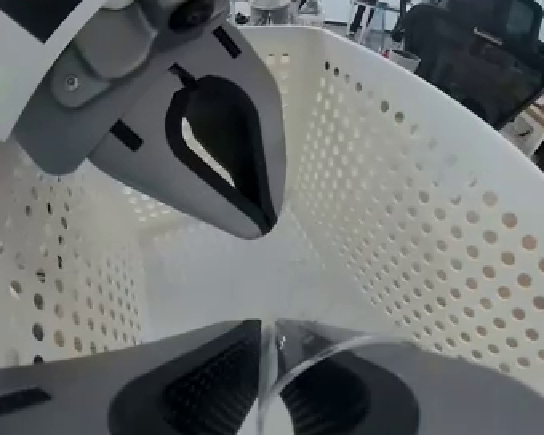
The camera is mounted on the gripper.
The surface at <157, 163> lies at roughly 10.0 cm from the camera.
The distance from the camera to the surface at <431, 227> is 17.6 cm.
The Euclidean distance from the surface at <74, 114> to the surface at <178, 248> measures 28.1 cm.
The surface at <231, 303> appears at a camera distance of 29.7 cm.
Weighing the surface at <237, 48> against the surface at <469, 80> for camera distance, the nearer is the surface at <237, 48>.
distance from the surface at <157, 163> to the surface at <237, 48> is roughly 6.9 cm
The camera depth at the surface at <178, 248> is 33.4 cm.
The range from the camera to the surface at <74, 114> is 7.2 cm.
